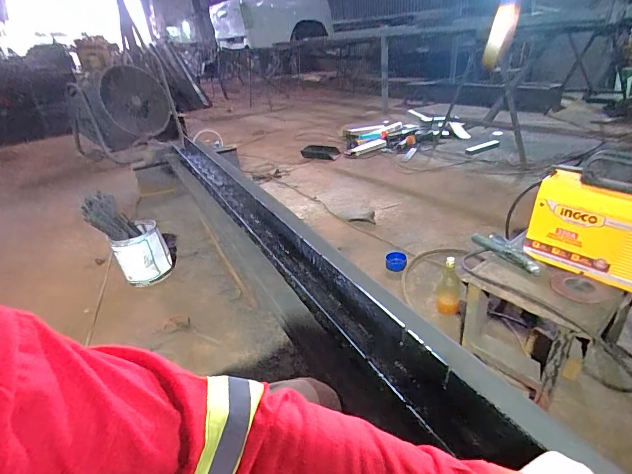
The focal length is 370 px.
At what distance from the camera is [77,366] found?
236 mm

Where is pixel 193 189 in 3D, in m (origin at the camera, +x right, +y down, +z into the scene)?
(-0.557, -0.219, 1.726)

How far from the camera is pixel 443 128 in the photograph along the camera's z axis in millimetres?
2626

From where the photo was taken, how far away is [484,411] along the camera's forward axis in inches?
18.13

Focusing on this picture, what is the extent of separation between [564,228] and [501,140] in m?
1.920

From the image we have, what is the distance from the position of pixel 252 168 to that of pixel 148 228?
1369 millimetres

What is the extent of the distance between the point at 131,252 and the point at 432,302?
3.453 feet

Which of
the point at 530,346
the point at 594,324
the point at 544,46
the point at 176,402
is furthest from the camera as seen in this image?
the point at 544,46

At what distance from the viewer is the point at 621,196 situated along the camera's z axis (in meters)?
0.631

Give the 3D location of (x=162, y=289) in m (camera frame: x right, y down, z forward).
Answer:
(-0.566, 0.194, 1.414)

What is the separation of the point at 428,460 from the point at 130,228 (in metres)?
1.339

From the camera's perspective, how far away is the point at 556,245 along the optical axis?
0.734 metres

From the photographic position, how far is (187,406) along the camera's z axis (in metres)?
0.265

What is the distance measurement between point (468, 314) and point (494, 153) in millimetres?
1862

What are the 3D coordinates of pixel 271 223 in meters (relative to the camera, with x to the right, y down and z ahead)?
(-0.129, -0.040, 1.089)

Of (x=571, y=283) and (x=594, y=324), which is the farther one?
(x=571, y=283)

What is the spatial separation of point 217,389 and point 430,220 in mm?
1525

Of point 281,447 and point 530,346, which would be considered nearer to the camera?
point 281,447

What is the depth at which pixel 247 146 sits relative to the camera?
2.686m

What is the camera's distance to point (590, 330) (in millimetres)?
590

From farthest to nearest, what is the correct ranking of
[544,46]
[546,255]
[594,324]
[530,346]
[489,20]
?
[489,20] > [544,46] > [530,346] > [546,255] > [594,324]

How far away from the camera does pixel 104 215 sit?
1.307 metres

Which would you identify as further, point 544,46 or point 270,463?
point 544,46
